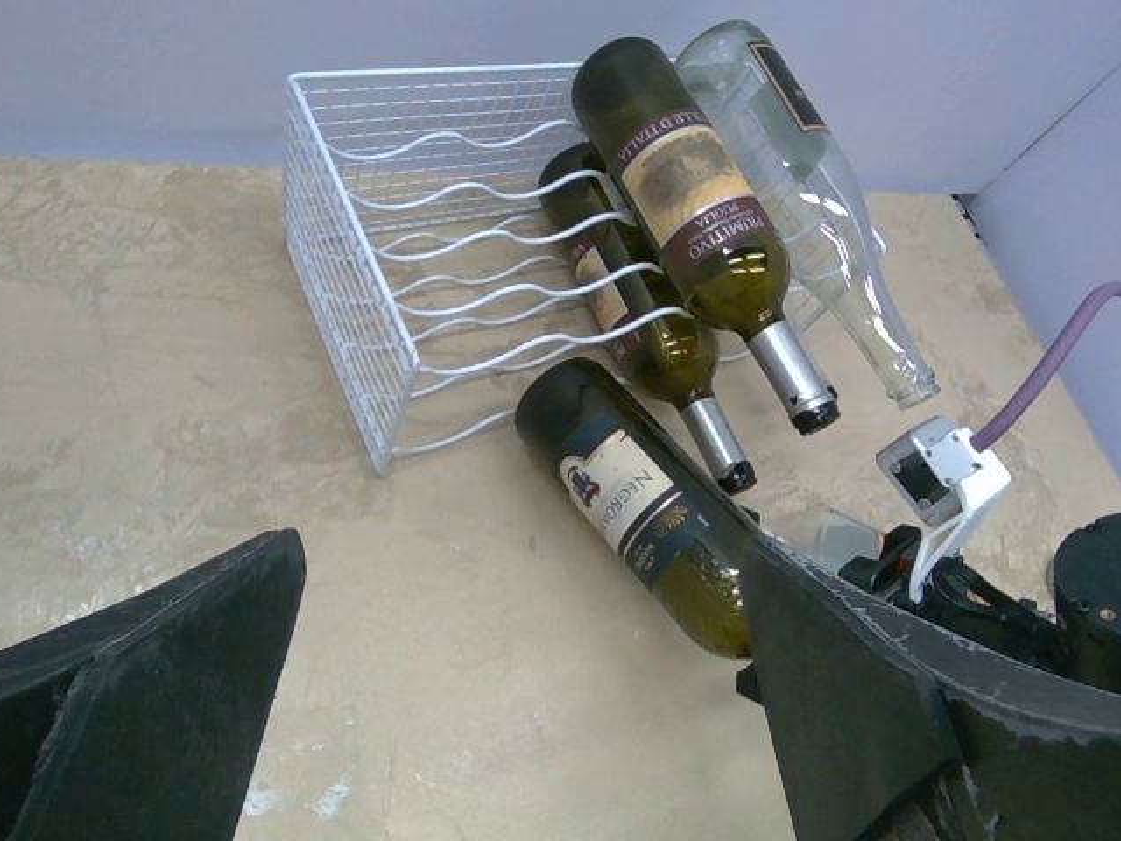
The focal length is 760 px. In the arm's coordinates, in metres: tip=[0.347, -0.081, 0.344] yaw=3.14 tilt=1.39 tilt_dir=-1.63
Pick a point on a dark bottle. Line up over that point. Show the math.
Dark bottle: at (669, 521)
Where the gripper would land: (359, 761)
Gap right in the image: about 0.148 m
Gap up in the image: about 0.119 m
Image right, in the arm's axes = (cos(yaw), sin(yaw)) = (cos(3.14), sin(3.14)) = (-1.000, 0.002)
Image up, in the arm's axes = (-sin(yaw), cos(yaw)) = (-0.002, -1.000)
Move = gap right * image right + gap up * image up = 0.148 * (-1.000, 0.002) + 0.119 * (-0.002, -1.000) = (-0.148, -0.119) m
New position = tip + move = (0.347, -0.081) + (-0.148, -0.119) = (0.199, -0.200) m
Length of the move = sqrt((-0.148)^2 + (-0.119)^2) = 0.190 m
Already lined up (within 0.02 m)? 0.190 >= 0.02, so no
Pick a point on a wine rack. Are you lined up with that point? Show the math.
Wine rack: at (421, 148)
Where the gripper would land: (359, 761)
Gap right in the image: about -0.020 m (measured parallel to the ground, though from here the point appears right of the landing spot)
Gap up in the image: about 0.369 m
Image right, in the arm's axes = (cos(yaw), sin(yaw)) = (cos(3.14), sin(3.14)) = (-1.000, 0.002)
Image up, in the arm's axes = (-sin(yaw), cos(yaw)) = (-0.002, -1.000)
Move = gap right * image right + gap up * image up = -0.020 * (-1.000, 0.002) + 0.369 * (-0.002, -1.000) = (0.019, -0.369) m
New position = tip + move = (0.347, -0.081) + (0.019, -0.369) = (0.366, -0.450) m
Length of the move = sqrt(0.019^2 + (-0.369)^2) = 0.369 m
Lined up (within 0.02 m)? 0.369 >= 0.02, so no
